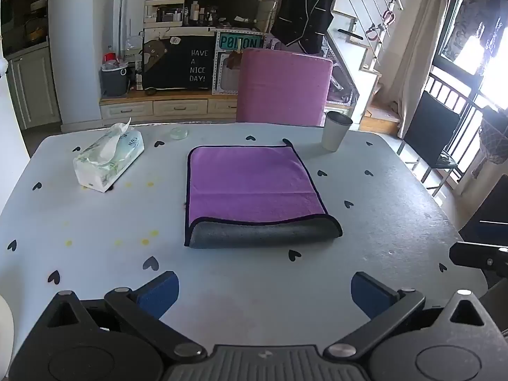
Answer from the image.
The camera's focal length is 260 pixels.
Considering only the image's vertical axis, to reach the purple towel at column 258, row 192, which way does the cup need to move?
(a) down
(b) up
a
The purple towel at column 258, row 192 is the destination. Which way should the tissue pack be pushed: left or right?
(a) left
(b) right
b
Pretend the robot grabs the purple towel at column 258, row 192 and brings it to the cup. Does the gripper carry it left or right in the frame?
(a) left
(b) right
b
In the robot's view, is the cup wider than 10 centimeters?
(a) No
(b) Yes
a
